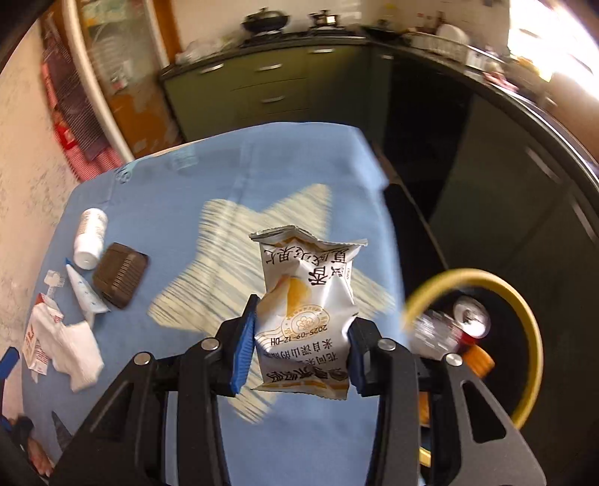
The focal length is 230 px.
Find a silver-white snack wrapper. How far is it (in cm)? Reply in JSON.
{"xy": [307, 310], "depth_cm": 9.3}
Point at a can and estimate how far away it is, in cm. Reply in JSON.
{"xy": [471, 318], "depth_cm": 21.4}
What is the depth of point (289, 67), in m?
1.039
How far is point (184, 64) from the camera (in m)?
0.989
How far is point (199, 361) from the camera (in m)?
0.064
